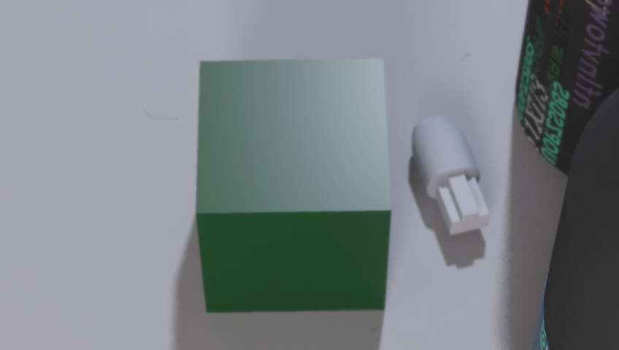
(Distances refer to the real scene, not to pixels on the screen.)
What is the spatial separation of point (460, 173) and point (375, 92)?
0.047 metres

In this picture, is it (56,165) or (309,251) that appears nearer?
(309,251)

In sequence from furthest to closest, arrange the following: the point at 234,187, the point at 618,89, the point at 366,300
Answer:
the point at 366,300, the point at 234,187, the point at 618,89

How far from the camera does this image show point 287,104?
1.525 ft

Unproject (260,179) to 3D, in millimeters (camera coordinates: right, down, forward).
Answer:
(-13, 1, 450)

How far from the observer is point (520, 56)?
0.510 m

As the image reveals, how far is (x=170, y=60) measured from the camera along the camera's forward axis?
54.1 cm

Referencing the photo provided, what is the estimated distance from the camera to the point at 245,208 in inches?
17.51

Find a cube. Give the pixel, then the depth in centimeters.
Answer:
(293, 185), 44.9 centimeters

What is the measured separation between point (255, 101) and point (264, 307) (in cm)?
6.2

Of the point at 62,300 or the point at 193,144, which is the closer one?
the point at 62,300

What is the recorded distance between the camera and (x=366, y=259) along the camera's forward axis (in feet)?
1.522

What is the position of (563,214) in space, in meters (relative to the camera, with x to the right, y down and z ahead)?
(0.044, 0.007, 0.288)

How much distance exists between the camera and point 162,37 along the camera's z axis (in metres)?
0.546

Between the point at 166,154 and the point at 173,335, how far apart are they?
0.065m

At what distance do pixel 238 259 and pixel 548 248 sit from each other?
0.097 meters

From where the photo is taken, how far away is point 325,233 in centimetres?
45.3

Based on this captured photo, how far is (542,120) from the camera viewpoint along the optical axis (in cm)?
50.0
